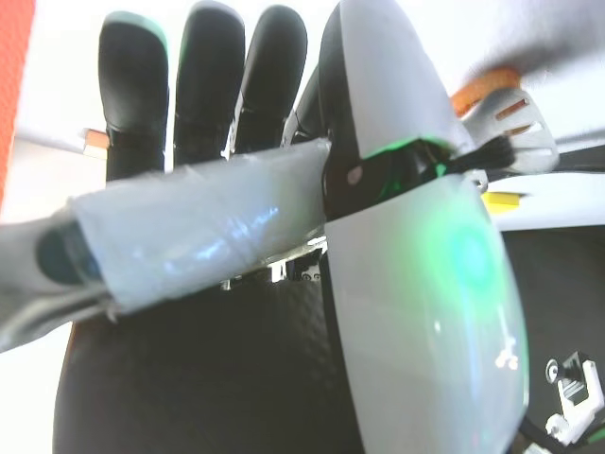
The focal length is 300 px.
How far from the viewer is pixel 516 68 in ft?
0.50

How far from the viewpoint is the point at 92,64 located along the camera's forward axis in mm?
167

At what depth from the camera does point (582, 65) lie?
0.15 meters

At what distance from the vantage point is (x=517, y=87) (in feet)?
0.52

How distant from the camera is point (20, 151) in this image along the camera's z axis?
0.27 meters

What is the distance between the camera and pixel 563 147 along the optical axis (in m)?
0.23

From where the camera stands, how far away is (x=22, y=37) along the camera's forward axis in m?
0.13

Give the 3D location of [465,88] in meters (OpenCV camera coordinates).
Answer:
(0.093, -0.086, 0.170)

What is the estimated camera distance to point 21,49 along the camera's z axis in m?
0.13

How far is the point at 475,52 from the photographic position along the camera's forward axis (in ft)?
0.47
